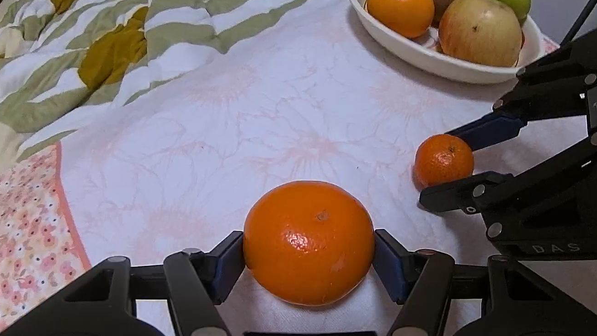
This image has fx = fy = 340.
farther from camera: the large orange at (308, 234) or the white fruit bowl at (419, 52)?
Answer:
The white fruit bowl.
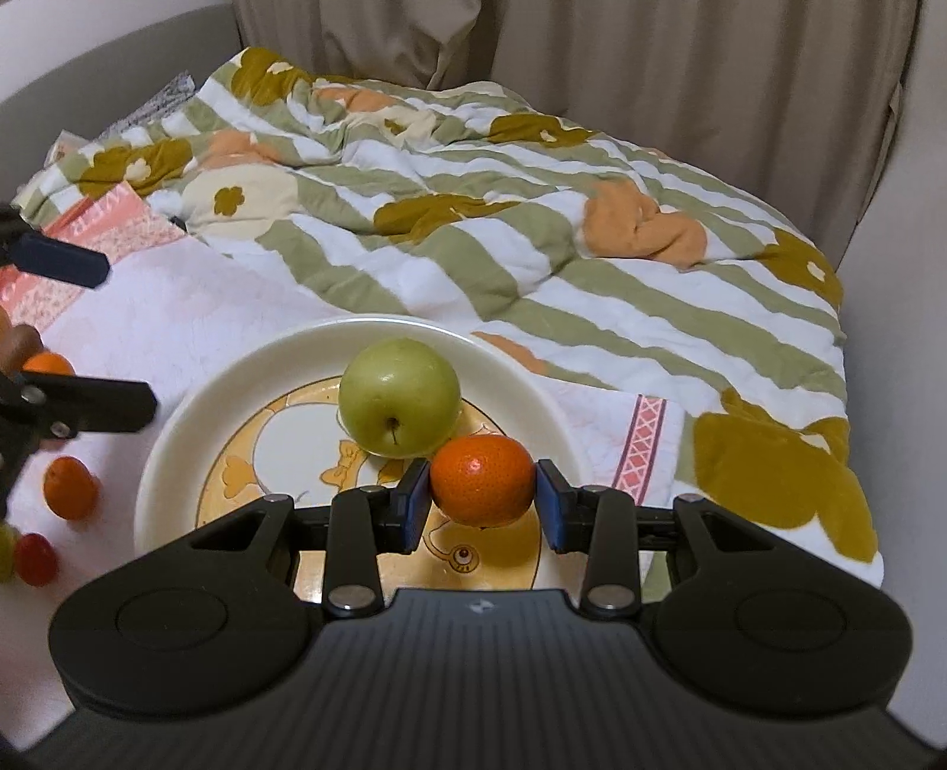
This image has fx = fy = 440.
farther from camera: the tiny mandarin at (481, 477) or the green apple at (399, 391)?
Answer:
The green apple.
